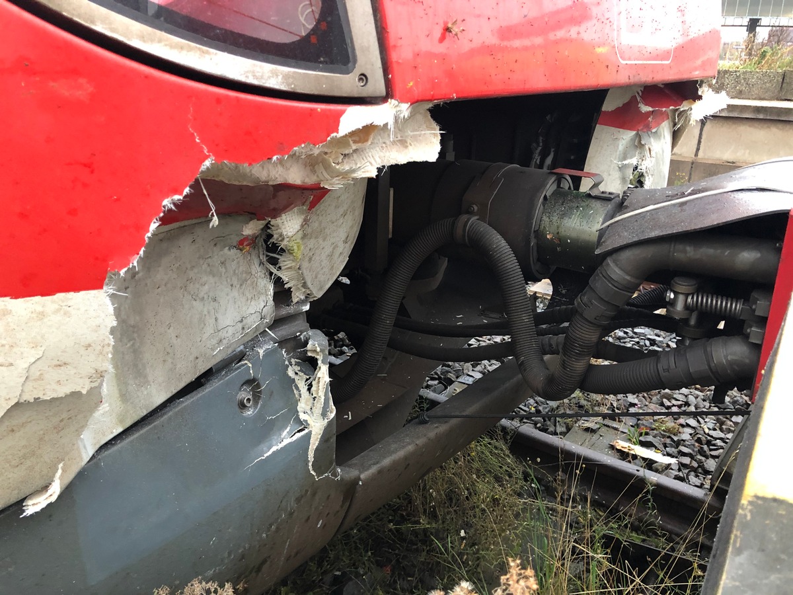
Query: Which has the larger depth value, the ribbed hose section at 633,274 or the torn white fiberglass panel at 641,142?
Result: torn white fiberglass panel
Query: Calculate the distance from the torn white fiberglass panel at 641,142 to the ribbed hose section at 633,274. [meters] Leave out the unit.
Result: 0.835
